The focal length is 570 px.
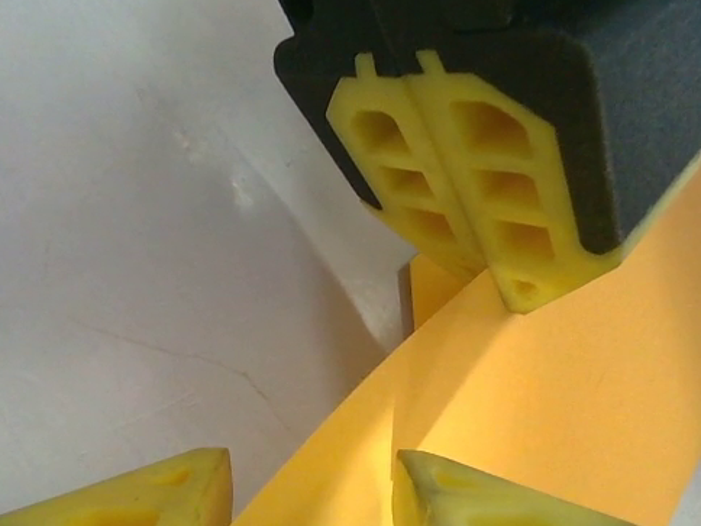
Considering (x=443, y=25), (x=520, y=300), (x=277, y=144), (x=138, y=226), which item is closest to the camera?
(x=443, y=25)

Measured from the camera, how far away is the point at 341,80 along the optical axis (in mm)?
88

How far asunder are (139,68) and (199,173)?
0.121 feet

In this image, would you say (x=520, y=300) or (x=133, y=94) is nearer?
(x=520, y=300)

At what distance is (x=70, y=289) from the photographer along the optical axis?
0.12 metres

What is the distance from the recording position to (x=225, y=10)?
180 millimetres

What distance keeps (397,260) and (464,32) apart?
0.327ft

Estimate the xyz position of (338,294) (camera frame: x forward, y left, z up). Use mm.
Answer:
(150, 3, -8)

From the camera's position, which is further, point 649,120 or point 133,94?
point 133,94

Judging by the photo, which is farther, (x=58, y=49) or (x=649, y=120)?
(x=58, y=49)

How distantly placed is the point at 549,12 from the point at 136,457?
0.11m

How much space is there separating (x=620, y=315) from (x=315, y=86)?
12.4cm

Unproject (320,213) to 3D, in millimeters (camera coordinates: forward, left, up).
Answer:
(160, 9, 14)

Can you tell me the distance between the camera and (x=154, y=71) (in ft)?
0.52

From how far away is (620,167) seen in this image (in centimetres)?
7.5

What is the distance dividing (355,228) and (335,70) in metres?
0.08

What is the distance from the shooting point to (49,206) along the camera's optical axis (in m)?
0.13

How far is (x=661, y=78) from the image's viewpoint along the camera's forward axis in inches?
2.94

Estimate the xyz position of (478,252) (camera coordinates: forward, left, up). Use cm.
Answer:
(10.7, -2.3, 0.2)

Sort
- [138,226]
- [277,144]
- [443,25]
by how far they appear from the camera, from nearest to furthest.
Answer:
[443,25]
[138,226]
[277,144]

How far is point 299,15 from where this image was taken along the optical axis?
0.09 meters

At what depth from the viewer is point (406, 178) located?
0.10 meters
